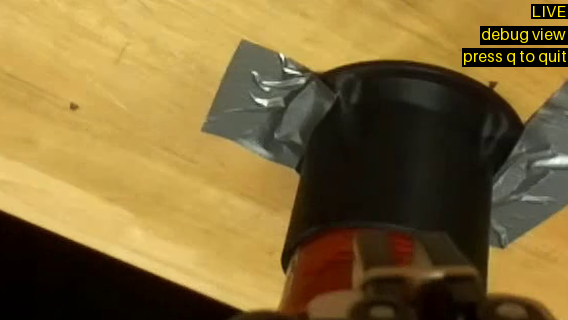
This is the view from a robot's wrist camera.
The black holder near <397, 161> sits 11 in from the camera.
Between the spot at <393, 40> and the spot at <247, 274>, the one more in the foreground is the spot at <393, 40>.
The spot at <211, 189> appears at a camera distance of 15 in.
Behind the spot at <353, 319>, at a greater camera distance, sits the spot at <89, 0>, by 7 in.
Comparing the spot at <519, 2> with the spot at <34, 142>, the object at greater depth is the spot at <34, 142>.
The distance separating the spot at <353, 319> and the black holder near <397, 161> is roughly 6 in.
